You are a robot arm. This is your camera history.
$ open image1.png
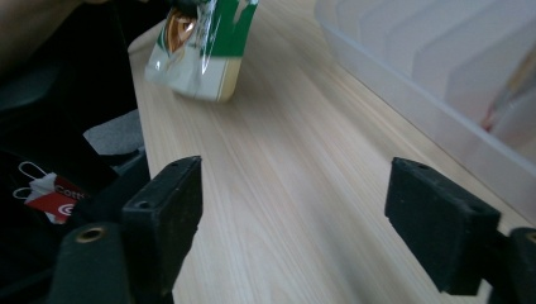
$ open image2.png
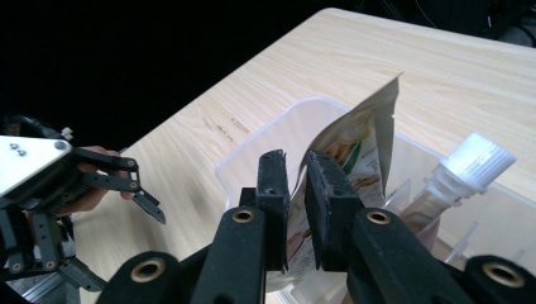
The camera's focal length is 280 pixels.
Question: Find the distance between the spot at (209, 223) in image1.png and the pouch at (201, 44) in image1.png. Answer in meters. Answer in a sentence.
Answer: That's roughly 0.146 meters.

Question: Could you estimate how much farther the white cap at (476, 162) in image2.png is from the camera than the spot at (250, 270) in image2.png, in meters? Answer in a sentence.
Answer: The white cap at (476, 162) in image2.png is farther by 0.052 meters.

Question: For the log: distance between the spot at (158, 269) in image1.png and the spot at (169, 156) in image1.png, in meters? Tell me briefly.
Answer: approx 0.214 meters

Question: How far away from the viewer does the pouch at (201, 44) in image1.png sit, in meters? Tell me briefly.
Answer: Roughly 0.228 meters.

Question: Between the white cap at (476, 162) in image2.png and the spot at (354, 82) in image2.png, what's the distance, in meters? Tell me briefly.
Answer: About 0.311 meters apart.

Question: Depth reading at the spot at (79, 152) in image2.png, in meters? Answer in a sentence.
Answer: That's 0.251 meters.

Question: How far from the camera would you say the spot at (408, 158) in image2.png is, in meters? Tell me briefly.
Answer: 0.211 meters or so.

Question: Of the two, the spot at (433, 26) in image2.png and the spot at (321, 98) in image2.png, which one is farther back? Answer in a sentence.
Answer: My answer is the spot at (433, 26) in image2.png.

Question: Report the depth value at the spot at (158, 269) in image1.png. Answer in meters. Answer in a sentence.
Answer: It's about 0.066 meters away.

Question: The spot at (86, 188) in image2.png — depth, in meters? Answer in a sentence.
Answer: It's 0.269 meters away.

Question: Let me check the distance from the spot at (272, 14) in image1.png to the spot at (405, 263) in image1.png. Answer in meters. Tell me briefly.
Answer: Looks like 0.300 meters.

